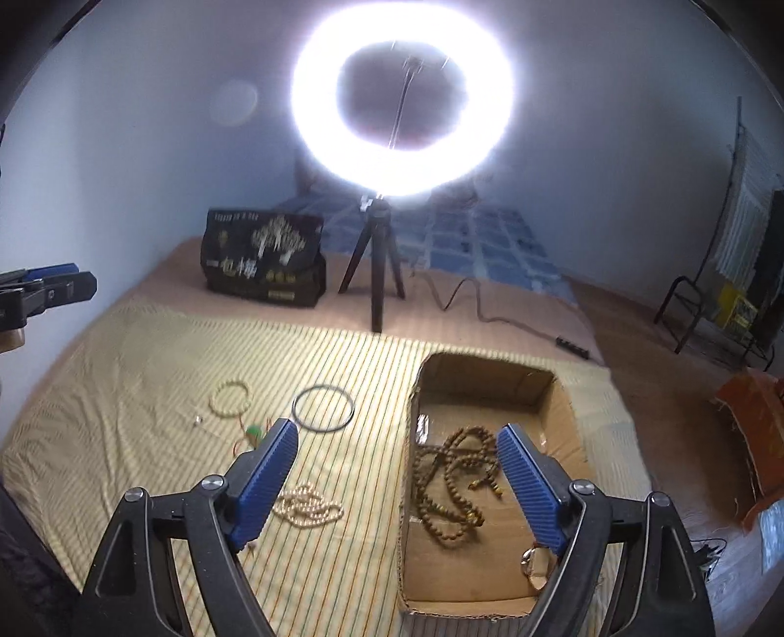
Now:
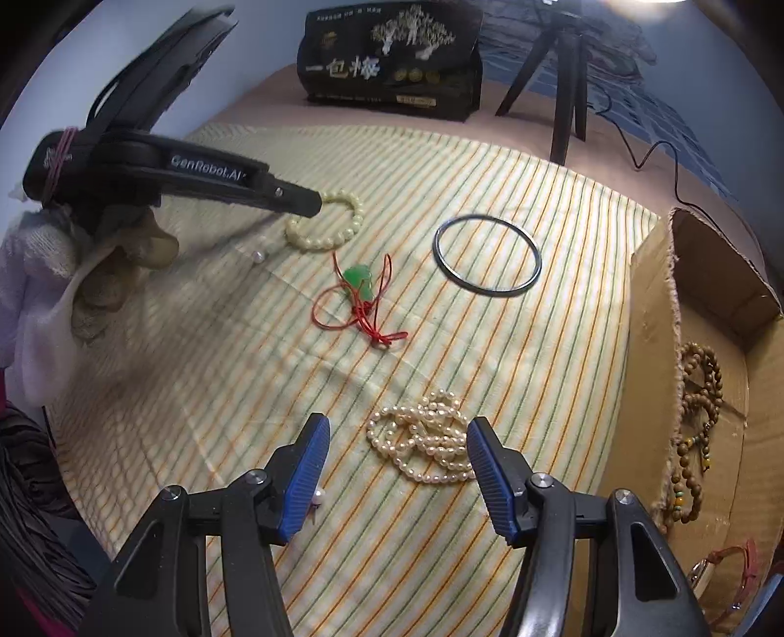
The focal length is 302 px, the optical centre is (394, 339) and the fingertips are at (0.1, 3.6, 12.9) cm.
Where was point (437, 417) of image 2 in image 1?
[303, 495]
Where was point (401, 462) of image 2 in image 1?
[290, 518]
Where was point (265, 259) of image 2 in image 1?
[201, 422]
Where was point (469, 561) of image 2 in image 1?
[339, 565]
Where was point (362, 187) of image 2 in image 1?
[250, 373]
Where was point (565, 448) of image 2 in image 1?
[377, 501]
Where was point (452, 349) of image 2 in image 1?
[306, 462]
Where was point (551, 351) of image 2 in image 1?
[361, 455]
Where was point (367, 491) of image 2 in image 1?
[277, 535]
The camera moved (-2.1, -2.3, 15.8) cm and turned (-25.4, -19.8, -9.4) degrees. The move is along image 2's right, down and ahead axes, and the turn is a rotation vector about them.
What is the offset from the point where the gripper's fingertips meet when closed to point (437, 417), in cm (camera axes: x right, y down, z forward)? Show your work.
In image 1: (303, 495)
Lens distortion: too large to triangulate
Estimated depth ≈ 13.9 cm
Right of the camera = (x − centre x) × depth / focal length = (437 − 394) × 13.9 / 302 = 2.0 cm
Down from the camera = (y − centre y) × depth / focal length = (417 − 339) × 13.9 / 302 = 3.6 cm
From the fingertips = (right, down, depth) − fingertips = (2.0, 3.6, 13.9) − (0.1, 3.6, 12.9) = (1.9, 0.0, 1.0) cm
Between the fingers? maybe
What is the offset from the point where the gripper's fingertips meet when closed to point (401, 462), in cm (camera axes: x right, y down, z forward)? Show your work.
In image 1: (290, 518)
Lens distortion: too large to triangulate
Estimated depth ≈ 13.1 cm
Right of the camera ≈ 0.3 cm
Down from the camera ≈ 5.7 cm
From the fingertips = (right, down, depth) − fingertips = (0.3, 5.7, 13.1) − (0.1, 3.6, 12.9) = (0.2, 2.1, 0.2) cm
Between the fingers? no
